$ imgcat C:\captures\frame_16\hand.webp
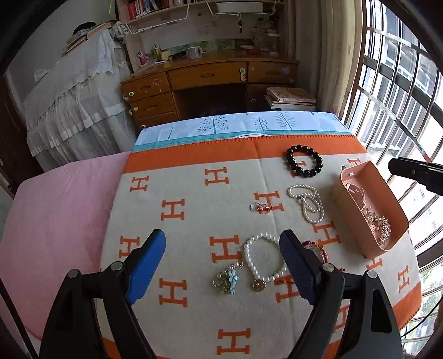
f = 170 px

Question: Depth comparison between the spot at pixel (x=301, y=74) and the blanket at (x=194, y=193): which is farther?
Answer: the spot at pixel (x=301, y=74)

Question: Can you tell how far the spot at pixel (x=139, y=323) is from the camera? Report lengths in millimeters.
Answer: 182 mm

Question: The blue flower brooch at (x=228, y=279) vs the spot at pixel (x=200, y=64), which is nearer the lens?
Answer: the blue flower brooch at (x=228, y=279)

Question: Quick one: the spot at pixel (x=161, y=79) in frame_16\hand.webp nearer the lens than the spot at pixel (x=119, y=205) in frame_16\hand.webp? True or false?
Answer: false

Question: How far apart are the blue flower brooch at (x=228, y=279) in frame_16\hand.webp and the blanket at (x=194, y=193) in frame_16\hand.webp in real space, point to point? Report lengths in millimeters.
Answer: 170 mm

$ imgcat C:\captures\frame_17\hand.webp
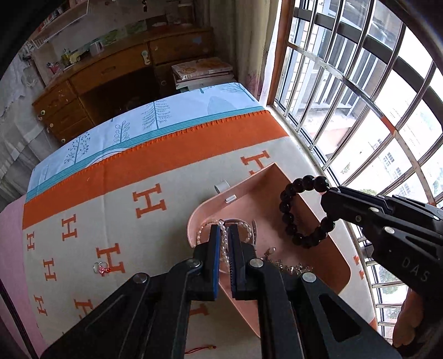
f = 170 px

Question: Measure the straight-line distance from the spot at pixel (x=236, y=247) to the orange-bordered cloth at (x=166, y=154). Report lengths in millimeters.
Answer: 217 mm

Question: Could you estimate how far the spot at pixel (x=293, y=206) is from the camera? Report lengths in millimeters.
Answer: 202 mm

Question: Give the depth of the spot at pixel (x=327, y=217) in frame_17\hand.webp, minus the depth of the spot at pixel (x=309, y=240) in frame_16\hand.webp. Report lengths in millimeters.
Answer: -104 mm

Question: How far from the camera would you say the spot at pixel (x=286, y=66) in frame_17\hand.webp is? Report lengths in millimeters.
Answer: 632 mm

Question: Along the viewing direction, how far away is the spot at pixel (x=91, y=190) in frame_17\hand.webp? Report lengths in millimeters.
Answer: 237 mm

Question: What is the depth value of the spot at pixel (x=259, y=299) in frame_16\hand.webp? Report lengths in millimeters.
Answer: 200 mm

